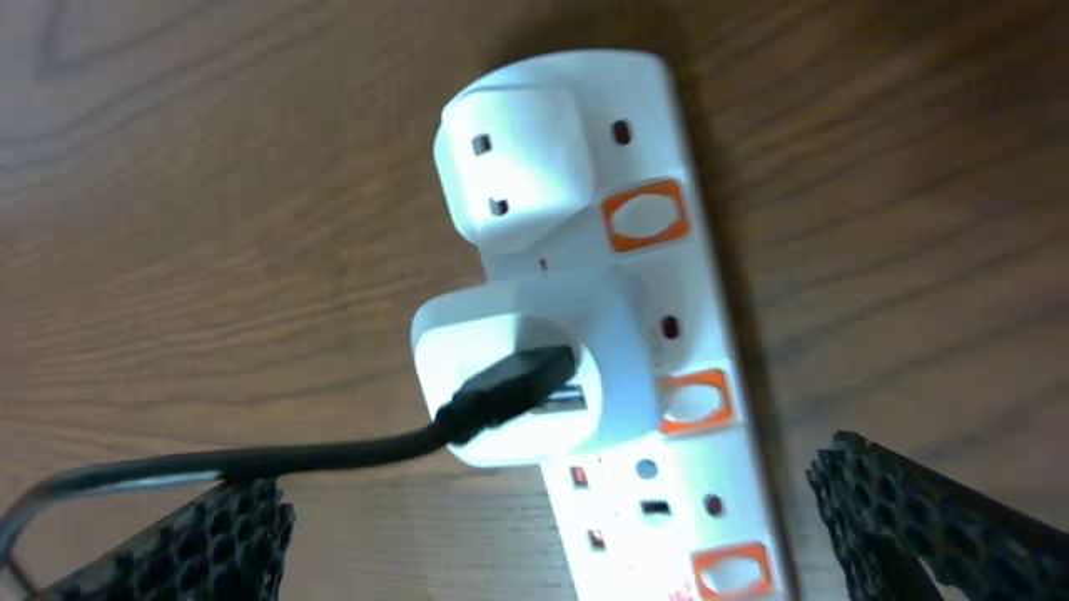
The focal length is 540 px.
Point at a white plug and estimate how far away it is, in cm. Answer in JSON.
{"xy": [521, 169], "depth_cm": 15.2}
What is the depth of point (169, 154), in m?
0.257
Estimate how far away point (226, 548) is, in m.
0.084
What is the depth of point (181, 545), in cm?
7.6
